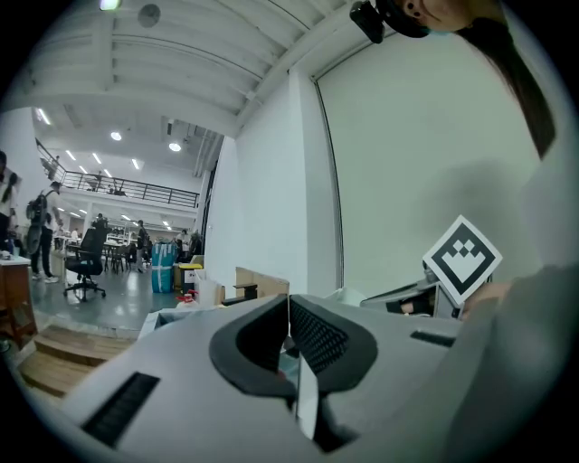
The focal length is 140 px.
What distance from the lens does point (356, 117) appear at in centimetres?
59.3

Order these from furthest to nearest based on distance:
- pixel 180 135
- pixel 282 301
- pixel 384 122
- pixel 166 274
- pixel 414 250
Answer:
pixel 180 135 > pixel 166 274 > pixel 384 122 > pixel 414 250 > pixel 282 301

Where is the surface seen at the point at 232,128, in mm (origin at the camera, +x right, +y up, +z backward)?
(-770, 1385, -1555)

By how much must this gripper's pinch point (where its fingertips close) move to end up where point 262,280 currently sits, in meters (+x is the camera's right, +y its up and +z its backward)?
(-0.138, -0.206, -0.541)

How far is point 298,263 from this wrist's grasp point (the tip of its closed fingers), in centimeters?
38.8

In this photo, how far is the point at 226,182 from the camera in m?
1.600

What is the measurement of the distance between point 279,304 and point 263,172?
869 millimetres

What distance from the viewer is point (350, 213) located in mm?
585

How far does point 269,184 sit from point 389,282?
0.752 metres

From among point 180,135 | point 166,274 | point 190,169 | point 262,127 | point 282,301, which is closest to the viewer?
point 282,301

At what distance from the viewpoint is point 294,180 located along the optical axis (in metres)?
0.570

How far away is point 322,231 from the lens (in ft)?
1.781

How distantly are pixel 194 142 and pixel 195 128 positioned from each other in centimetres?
71.7

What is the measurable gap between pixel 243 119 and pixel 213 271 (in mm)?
2065

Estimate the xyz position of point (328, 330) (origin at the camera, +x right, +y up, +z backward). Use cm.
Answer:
(2.2, -5.7, -6.4)

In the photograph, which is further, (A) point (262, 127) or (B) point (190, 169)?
(B) point (190, 169)

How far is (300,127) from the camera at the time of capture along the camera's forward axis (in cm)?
58.3

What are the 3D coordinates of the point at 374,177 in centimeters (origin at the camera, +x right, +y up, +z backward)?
(37.3, 22.6, -52.0)

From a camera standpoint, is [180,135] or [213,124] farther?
[180,135]

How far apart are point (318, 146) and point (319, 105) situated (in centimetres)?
49.5

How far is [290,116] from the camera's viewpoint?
669mm

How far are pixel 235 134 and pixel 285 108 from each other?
1.221 metres

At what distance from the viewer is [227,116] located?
146.5 centimetres

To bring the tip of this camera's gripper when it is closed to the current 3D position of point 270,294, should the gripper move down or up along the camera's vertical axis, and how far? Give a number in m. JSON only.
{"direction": "down", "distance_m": 0.245}

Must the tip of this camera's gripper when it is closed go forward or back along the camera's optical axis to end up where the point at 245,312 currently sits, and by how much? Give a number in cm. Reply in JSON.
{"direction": "back", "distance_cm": 3.3}

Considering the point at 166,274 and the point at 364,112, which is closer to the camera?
the point at 364,112

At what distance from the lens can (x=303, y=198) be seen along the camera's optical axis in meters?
0.512
